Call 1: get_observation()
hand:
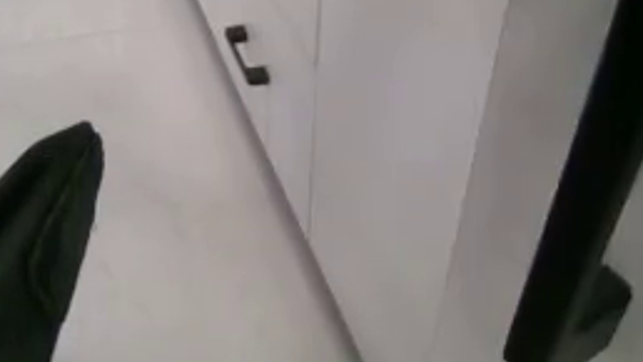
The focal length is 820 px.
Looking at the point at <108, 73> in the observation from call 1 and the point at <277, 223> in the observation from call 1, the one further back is the point at <108, 73> in the observation from call 1.
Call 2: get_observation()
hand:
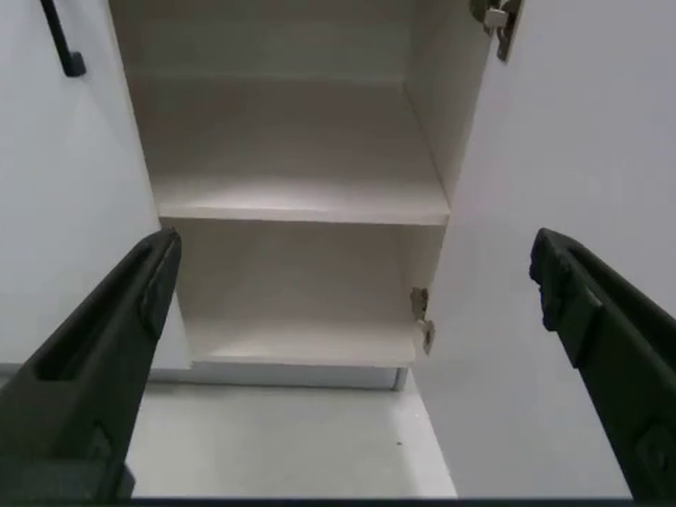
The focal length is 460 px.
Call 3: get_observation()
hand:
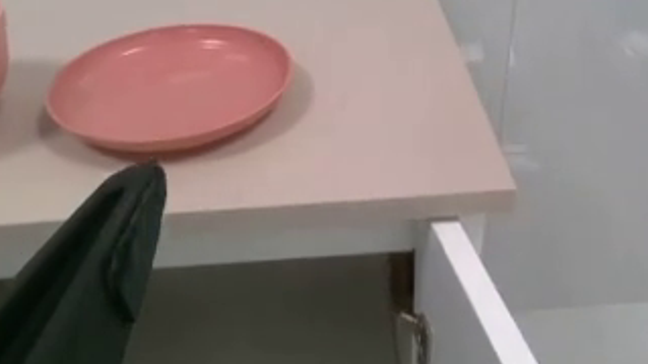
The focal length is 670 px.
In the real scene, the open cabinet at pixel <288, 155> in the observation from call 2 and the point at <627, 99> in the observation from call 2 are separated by 44.7cm, point to point.
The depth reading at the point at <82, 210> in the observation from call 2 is 54.9cm.
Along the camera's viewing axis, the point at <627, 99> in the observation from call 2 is 29.0cm out.
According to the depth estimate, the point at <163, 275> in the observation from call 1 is 89.6cm from the camera.
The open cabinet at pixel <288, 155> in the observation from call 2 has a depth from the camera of 65.5cm.
